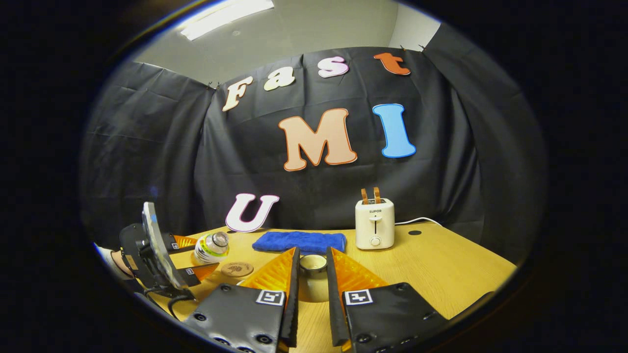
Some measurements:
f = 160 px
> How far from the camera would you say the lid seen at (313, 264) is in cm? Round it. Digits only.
12
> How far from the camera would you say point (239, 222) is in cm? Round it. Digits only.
75
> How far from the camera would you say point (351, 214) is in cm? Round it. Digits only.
72
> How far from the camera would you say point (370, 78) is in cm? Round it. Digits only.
70
